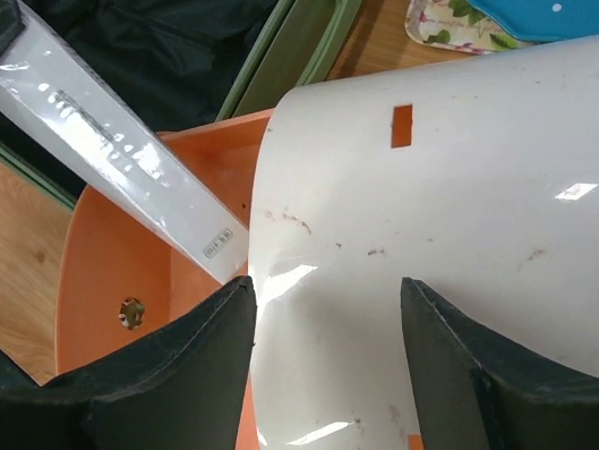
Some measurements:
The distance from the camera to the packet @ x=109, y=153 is 203 mm.
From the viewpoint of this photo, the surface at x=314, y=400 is 161 mm away.
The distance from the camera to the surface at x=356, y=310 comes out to 158 mm.
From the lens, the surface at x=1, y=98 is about 204 mm away.
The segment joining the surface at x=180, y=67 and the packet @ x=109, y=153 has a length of 346 mm.
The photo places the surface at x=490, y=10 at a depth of 395 mm.
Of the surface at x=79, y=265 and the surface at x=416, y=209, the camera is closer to the surface at x=416, y=209.
